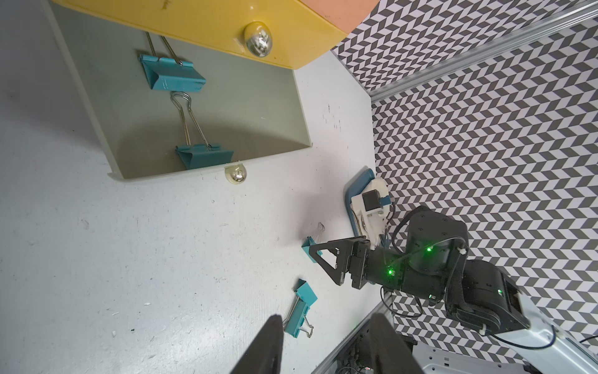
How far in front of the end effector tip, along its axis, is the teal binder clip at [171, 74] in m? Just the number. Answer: 0.186
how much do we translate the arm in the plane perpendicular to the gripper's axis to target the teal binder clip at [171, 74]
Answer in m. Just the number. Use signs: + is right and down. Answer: (-0.150, -0.099)
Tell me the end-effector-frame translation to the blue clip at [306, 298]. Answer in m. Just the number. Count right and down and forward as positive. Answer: (-0.020, 0.243, 0.213)
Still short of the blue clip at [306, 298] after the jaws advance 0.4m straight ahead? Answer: no
